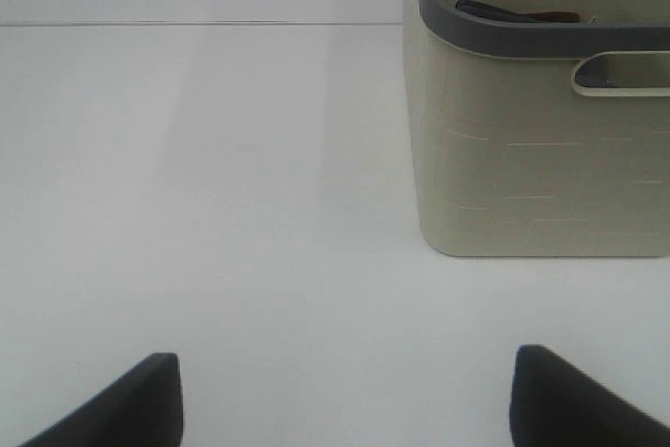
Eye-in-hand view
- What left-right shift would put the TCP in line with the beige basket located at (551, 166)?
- right 5.6 inches
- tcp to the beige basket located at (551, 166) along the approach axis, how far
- about 9.9 inches
